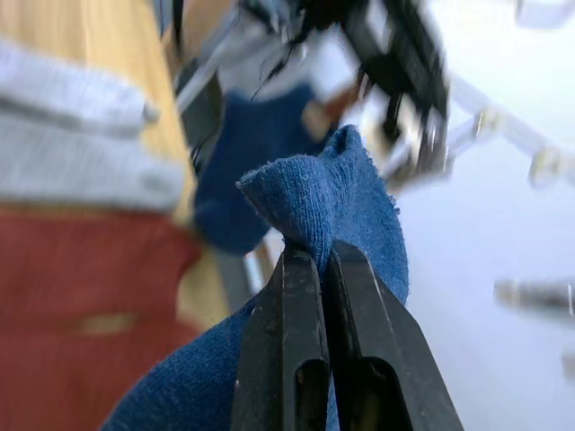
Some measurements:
Input: Tell me which of the spot at [348, 262] and the spot at [375, 238] is more distant from the lens.
Output: the spot at [375, 238]
Input: Work out how far the spot at [306, 262] is from the spot at [348, 262].
Output: 9 millimetres
Input: The spot at [155, 194] from the spot at [21, 312], distance?
Output: 138 millimetres
Input: Length of the straight line joining the spot at [375, 238] and the spot at [115, 157]?
Output: 257 millimetres
Input: Can you tell if the spot at [92, 39] is more than 900 millimetres away from the camera? Reply YES or NO.
Output: NO
